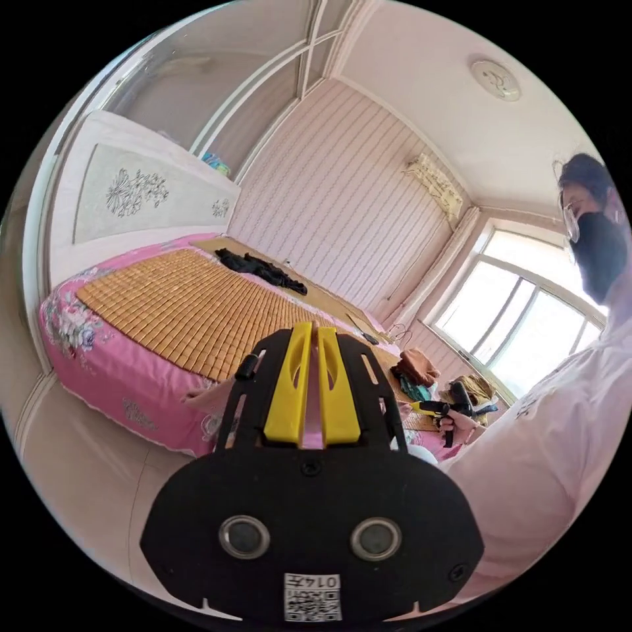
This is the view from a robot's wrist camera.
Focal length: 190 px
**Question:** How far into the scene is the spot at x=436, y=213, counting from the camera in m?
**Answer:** 2.29 m

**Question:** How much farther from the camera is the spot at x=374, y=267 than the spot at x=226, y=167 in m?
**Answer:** 1.23 m

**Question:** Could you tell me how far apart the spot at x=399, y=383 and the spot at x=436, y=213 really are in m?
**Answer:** 2.73 m

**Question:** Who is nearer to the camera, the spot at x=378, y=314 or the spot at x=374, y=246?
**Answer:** the spot at x=374, y=246

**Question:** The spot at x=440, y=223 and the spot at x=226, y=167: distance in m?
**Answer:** 3.10 m

